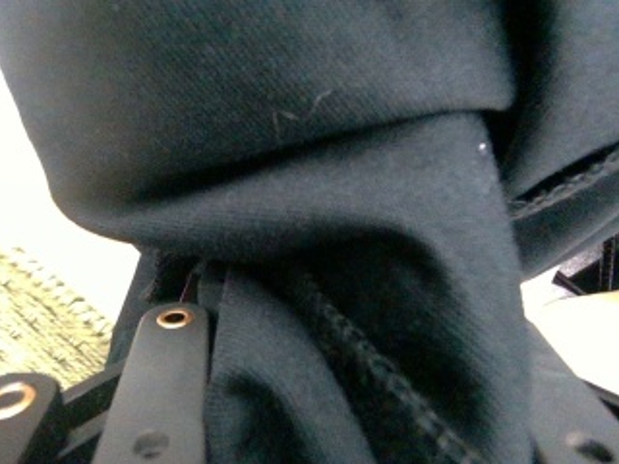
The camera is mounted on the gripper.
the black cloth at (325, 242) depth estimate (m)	0.067
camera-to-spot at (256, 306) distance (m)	0.073
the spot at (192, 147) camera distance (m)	0.063
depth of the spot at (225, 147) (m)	0.063
